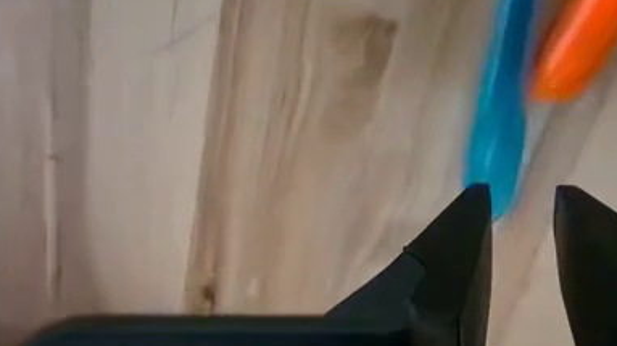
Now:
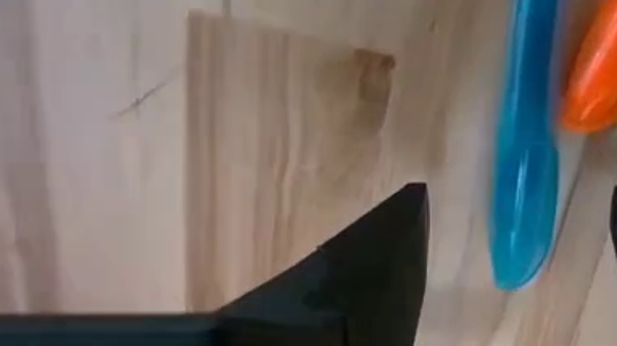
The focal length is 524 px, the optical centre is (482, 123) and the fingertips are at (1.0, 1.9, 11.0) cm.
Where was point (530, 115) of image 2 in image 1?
[506, 84]
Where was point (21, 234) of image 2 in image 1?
[56, 148]
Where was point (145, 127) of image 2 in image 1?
[178, 65]
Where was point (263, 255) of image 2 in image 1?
[266, 184]
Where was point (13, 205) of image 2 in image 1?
[53, 121]
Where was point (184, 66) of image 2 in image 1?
[218, 16]
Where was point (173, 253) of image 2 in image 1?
[189, 174]
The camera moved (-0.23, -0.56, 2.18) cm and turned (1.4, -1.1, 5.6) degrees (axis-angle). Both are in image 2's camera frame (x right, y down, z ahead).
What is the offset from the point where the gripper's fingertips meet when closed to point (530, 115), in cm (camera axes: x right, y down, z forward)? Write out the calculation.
In image 1: (506, 84)
Lens distortion: small
Corrected for the turn = (506, 84) rotated by (-1.4, 1.1, -5.6) degrees = (513, 94)
Disparity in y = 94 - 115 = -21 px
Pixels from centre = 94 - 123 = -29 px
Depth = (focal length × move down - pixels from centre × move ahead) / disparity = (524 × (-0.56) - (-29) × 2.18) / (-21) = (-293.44 - (-63.22)) / (-21) = -230.22 / (-21) = 11.0 cm
Right of the camera = (x - centre x) × depth / focal length = (530 - 482) × 11.0 / 524 = 1.0 cm
Down from the camera = (y - centre y) × depth / focal length = (115 - 123) × 11.0 / 524 = -0.2 cm
Offset = (right, down, depth) - fingertips = (1.0, -0.2, 11.0) - (1.0, 1.9, 11.0) = (0.0, -2.1, 0.0) cm
Between the fingers? no
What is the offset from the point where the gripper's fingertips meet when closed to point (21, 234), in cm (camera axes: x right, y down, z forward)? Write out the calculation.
In image 1: (56, 148)
Lens distortion: small
Corrected for the turn = (56, 148) rotated by (-1.4, 1.1, -5.6) degrees = (76, 201)
Disparity in x = 76 - 21 = 55 px
Pixels from centre = 76 - 482 = -406 px
Depth = (focal length × move right - pixels from centre × move ahead) / disparity = (524 × (-0.23) - (-406) × 2.18) / 55 = (-120.52 - (-885.08)) / 55 = 764.56 / 55 = 13.9 cm
Right of the camera ≈ -12.4 cm
Down from the camera ≈ 3.0 cm
Offset = (right, down, depth) - fingertips = (-12.4, 3.0, 13.9) - (1.0, 1.9, 11.0) = (-13.4, 1.1, 2.9) cm
Between the fingers? no
